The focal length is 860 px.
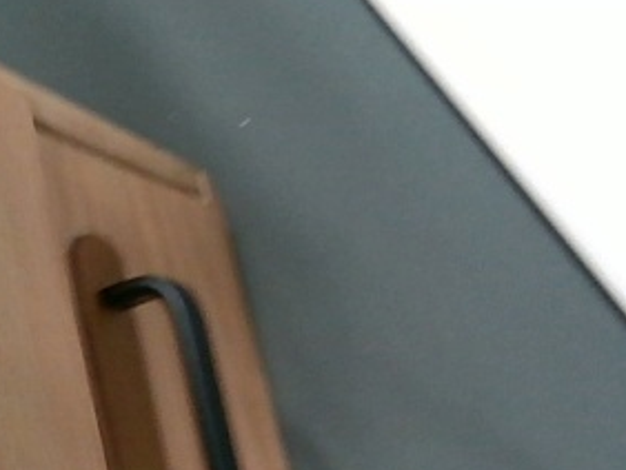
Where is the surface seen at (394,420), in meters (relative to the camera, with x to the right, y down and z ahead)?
(0.036, 0.085, 0.388)

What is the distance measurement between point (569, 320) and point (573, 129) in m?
0.080

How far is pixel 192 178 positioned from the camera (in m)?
0.386

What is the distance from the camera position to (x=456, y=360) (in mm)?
383

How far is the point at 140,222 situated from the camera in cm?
31.2

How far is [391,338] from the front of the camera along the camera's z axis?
1.292ft

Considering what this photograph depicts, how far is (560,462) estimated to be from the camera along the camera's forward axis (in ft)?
1.188

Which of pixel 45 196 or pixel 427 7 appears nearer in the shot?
pixel 45 196

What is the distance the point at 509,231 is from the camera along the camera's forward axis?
38.3cm

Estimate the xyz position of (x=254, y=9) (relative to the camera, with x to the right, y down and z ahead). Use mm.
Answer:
(-30, -112, 439)

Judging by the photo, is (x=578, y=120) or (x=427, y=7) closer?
(x=578, y=120)

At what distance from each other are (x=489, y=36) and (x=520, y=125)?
1.69 inches

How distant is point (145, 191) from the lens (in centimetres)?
32.6

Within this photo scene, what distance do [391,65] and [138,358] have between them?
0.672ft

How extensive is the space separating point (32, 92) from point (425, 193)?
0.626 feet

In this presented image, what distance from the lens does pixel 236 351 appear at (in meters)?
0.370

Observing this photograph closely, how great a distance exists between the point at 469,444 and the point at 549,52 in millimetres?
173

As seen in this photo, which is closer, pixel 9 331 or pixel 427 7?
pixel 9 331

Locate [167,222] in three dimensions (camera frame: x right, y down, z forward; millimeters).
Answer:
(-58, -5, 339)

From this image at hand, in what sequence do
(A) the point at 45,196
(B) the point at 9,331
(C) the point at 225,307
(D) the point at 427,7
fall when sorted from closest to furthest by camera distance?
(B) the point at 9,331 → (A) the point at 45,196 → (C) the point at 225,307 → (D) the point at 427,7

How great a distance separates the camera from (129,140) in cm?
33.0

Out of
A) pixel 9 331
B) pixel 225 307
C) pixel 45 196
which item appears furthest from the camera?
pixel 225 307

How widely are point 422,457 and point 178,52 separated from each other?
0.239m
